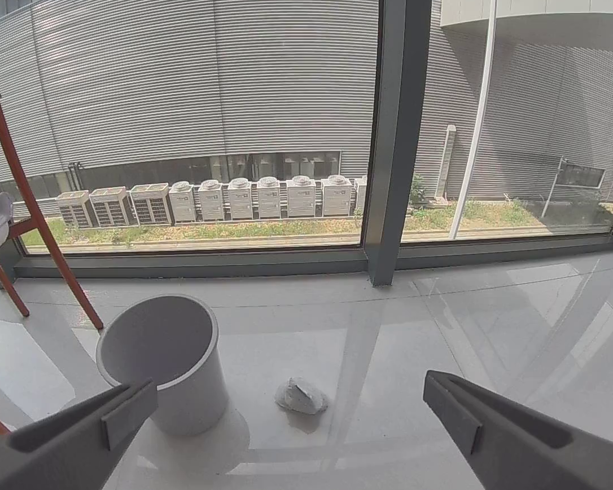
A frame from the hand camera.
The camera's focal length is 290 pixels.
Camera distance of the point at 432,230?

About 1021mm.

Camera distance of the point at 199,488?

About 429mm.

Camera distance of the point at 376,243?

About 884mm.

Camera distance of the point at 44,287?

About 842mm.

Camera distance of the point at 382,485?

About 447mm.

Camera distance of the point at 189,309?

About 544mm.

